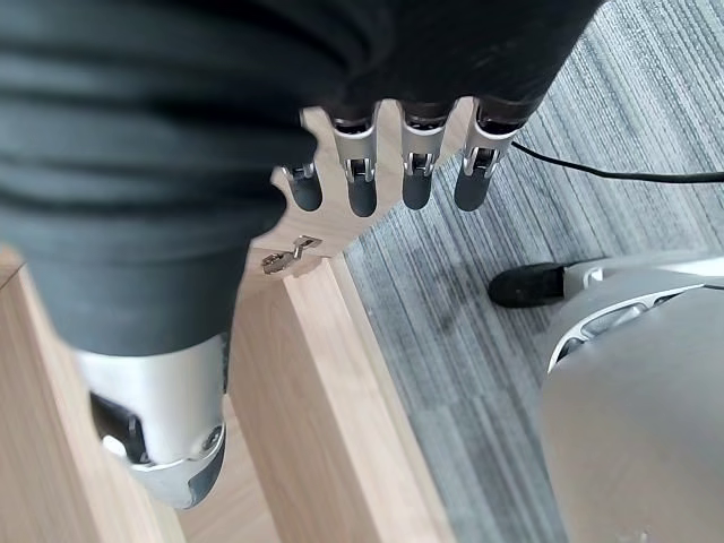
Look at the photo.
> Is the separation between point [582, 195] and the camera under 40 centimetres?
no
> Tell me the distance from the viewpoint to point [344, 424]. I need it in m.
0.668
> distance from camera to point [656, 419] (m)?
0.115
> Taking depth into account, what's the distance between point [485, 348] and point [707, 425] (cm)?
53.6
